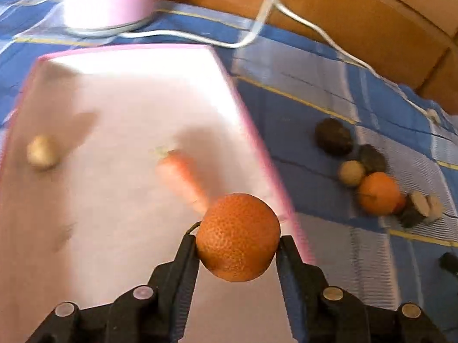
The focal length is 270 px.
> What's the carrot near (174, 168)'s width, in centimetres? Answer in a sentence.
The real-world width of the carrot near (174, 168) is close to 2.1 centimetres.
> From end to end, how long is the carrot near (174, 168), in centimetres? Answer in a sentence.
The estimated length of the carrot near (174, 168) is 4.2 centimetres.
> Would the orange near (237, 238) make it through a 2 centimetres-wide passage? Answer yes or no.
No
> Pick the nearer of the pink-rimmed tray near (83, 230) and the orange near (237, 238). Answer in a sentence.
Of the pink-rimmed tray near (83, 230) and the orange near (237, 238), nearest the camera position is the orange.
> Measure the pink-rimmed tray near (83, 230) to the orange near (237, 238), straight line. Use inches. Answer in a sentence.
A straight line from the pink-rimmed tray near (83, 230) to the orange near (237, 238) would be 4.4 inches long.
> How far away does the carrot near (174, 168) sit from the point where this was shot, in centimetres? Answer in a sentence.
The distance from the camera to the carrot near (174, 168) is 17.4 centimetres.
